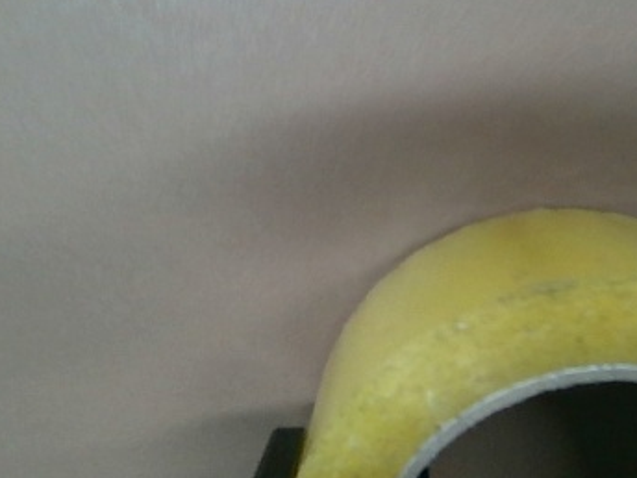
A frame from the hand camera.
From where the picture was taken, the spot at (128, 465) is about 19 centimeters away.
Straight-line distance, the spot at (408, 408) to the spot at (274, 17): 9 centimeters.
Looking at the spot at (84, 351) and the spot at (274, 17), what sits nearer the lens is the spot at (274, 17).
